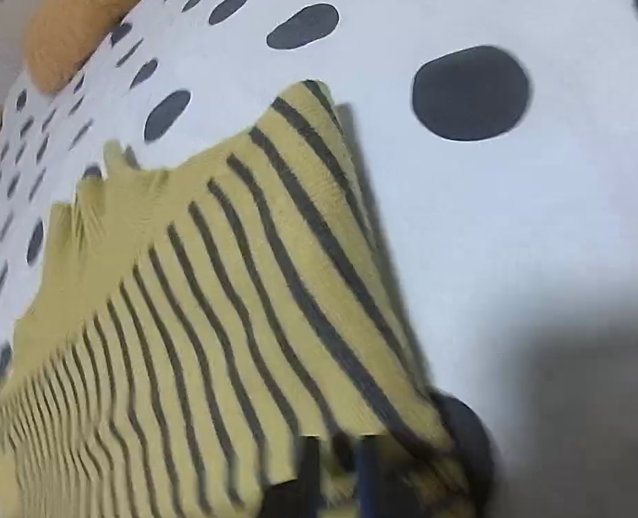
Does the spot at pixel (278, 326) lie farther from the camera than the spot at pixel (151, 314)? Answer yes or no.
no
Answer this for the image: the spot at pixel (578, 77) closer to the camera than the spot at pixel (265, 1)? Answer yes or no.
yes
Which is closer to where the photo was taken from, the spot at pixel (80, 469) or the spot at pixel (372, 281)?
spot at pixel (372, 281)
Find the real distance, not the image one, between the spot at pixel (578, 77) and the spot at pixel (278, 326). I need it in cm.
18.4
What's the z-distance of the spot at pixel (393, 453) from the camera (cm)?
12.7
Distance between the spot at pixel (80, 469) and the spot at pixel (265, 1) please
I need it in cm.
41.5
